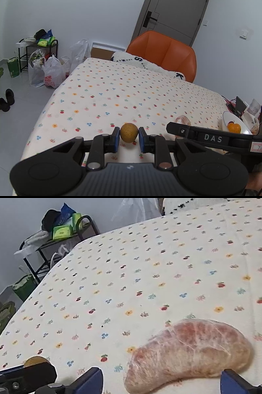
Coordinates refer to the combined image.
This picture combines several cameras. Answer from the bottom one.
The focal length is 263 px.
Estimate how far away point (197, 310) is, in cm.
22.8
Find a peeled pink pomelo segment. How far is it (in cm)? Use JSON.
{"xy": [189, 354], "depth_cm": 17.6}
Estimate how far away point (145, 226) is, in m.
0.439
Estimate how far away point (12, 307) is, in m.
2.279
